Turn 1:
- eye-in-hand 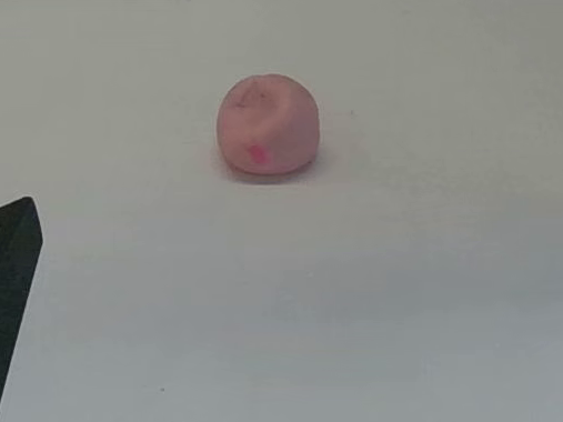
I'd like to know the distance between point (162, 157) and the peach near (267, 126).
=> Close to 74 mm.
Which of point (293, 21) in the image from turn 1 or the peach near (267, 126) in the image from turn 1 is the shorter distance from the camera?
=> The peach near (267, 126) in the image from turn 1, by the look of it.
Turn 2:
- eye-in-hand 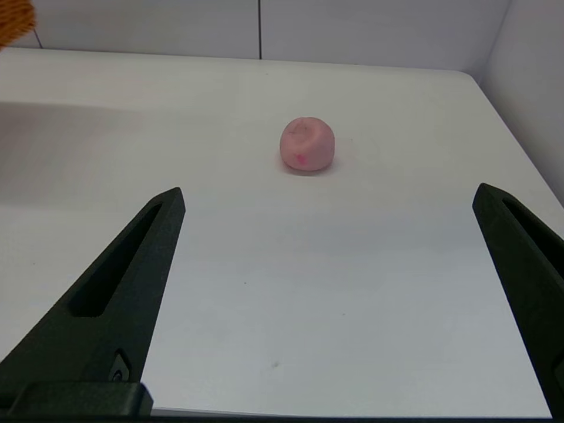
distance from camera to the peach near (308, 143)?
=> 404 mm, roughly.
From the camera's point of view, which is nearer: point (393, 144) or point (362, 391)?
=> That's point (362, 391).
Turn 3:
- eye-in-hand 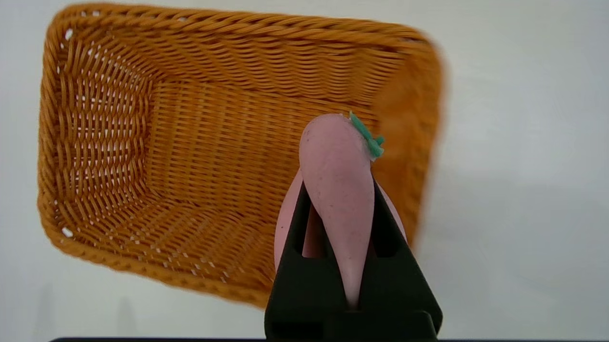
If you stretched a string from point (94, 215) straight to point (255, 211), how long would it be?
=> My estimate is 132 mm.
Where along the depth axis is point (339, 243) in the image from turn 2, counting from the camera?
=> Roughly 336 mm from the viewpoint.
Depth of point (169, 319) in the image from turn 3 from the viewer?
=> I'd say 327 mm.
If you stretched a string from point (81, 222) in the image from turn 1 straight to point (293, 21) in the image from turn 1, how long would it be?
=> Looks like 295 mm.
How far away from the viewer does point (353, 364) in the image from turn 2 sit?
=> The depth is 250 mm.
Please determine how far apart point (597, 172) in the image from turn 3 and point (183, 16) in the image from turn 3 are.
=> ~327 mm
